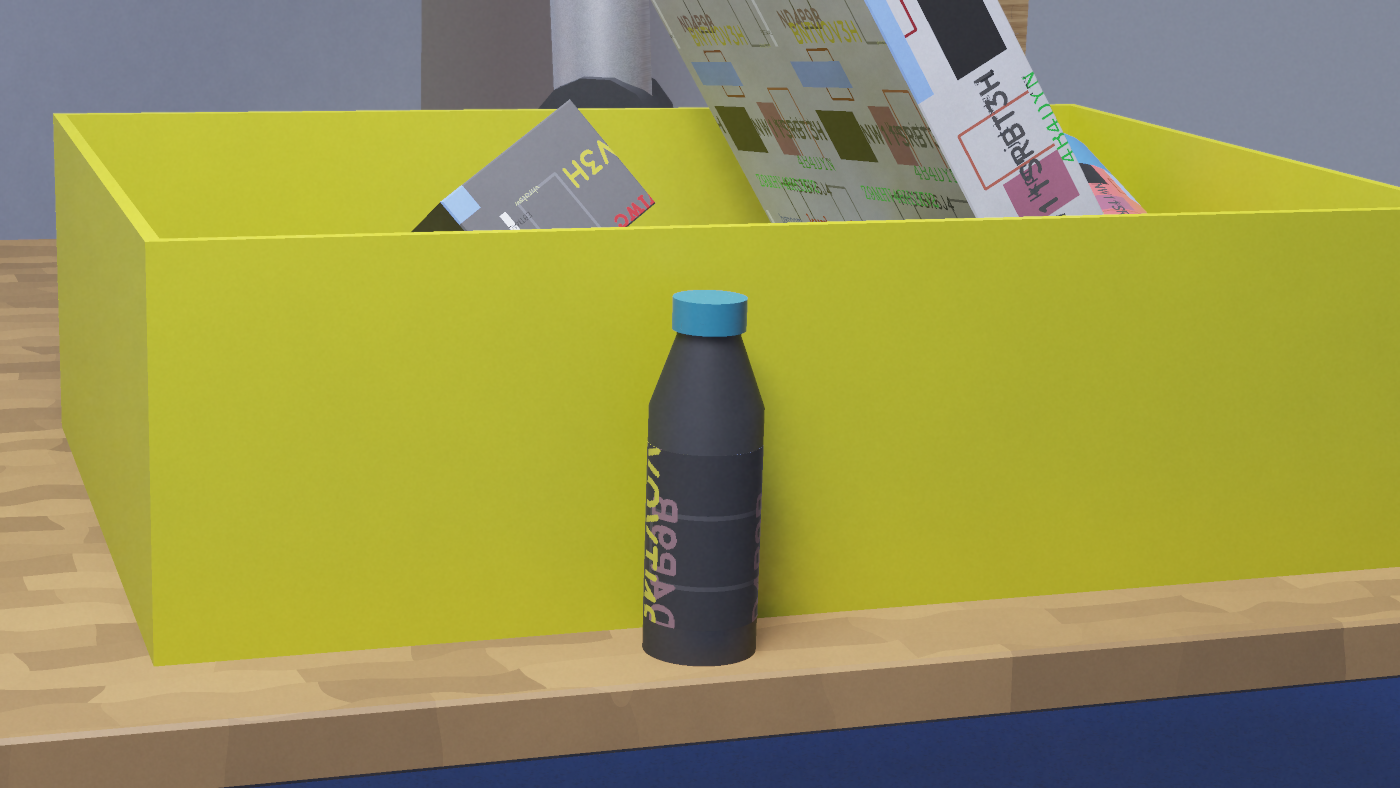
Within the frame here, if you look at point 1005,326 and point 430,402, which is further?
point 1005,326

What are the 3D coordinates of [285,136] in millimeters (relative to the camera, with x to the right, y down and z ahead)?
(-224, -139, 1351)

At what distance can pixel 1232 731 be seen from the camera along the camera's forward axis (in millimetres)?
2810

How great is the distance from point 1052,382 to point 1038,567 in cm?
8.4

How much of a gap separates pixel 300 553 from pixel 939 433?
0.279m

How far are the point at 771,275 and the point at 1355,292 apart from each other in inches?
11.17

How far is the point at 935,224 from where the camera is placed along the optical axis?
1.054 m

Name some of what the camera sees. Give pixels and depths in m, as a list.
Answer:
- bottle [704, 489]: 0.989 m

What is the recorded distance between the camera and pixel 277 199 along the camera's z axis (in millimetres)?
1357

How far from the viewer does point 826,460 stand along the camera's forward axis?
1.062 metres

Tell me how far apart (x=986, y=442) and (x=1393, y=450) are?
0.209 metres

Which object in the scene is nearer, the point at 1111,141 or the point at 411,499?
the point at 411,499

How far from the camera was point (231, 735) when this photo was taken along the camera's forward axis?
93.2 cm

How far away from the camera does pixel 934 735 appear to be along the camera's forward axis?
2769mm

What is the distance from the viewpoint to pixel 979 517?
109.2cm

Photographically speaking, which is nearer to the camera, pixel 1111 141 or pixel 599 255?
pixel 599 255

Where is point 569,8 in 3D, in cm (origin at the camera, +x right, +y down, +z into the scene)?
(-7.9, -23.2, 150.4)

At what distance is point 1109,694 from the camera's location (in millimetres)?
1055
